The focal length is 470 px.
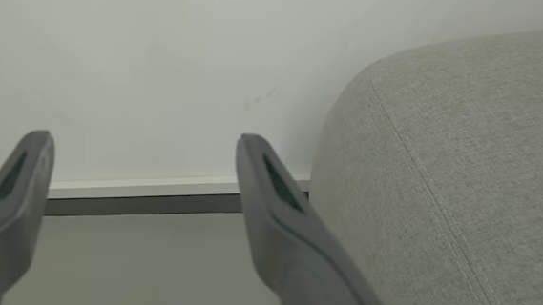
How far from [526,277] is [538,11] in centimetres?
45.0

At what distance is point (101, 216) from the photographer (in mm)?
748

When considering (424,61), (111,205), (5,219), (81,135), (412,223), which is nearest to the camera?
(5,219)

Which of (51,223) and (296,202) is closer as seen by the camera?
(296,202)

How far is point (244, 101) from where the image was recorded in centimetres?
64.8

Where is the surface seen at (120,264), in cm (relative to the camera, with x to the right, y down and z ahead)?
(-22.2, 16.9, 67.6)

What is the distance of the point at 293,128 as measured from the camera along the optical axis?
2.249 ft

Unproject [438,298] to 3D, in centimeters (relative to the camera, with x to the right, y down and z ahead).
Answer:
(8.9, 8.0, 29.1)

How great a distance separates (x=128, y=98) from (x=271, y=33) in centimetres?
21.3

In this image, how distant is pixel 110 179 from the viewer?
0.714m

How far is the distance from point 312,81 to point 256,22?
0.376ft

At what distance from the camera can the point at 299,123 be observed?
2.231 ft

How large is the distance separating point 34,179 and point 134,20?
513 mm

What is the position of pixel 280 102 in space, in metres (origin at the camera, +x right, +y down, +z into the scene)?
(0.009, -0.069, 0.656)

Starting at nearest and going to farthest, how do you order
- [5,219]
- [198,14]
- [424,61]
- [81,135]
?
[5,219] → [424,61] → [198,14] → [81,135]

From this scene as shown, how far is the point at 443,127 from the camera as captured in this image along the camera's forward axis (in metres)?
0.369

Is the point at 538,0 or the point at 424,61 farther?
the point at 538,0

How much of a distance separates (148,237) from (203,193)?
113 millimetres

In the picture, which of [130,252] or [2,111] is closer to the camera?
[2,111]

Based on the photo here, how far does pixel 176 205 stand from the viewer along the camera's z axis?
75.2 cm

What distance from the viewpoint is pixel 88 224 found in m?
0.737

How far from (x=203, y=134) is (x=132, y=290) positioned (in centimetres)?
24.3

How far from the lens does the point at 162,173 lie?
717 millimetres
